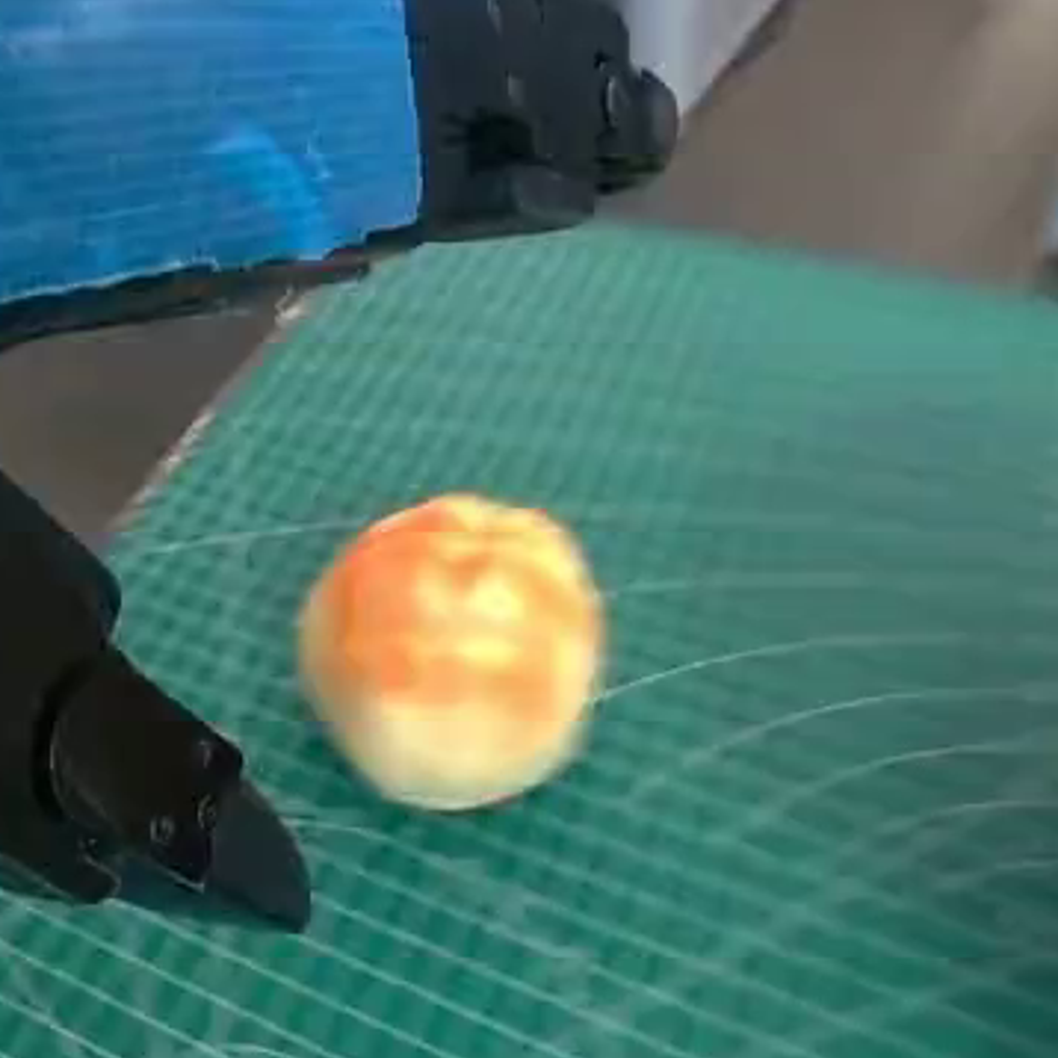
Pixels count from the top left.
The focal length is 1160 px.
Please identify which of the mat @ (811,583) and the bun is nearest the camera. the bun
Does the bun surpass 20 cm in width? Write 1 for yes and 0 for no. 0
